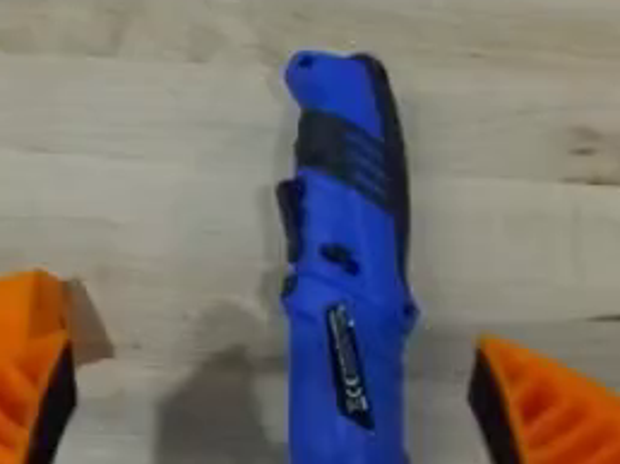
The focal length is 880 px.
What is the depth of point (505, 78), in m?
0.40
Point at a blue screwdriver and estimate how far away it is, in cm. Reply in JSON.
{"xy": [344, 198], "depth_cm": 35.8}
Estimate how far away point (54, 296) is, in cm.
35.1
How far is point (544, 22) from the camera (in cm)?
40.3
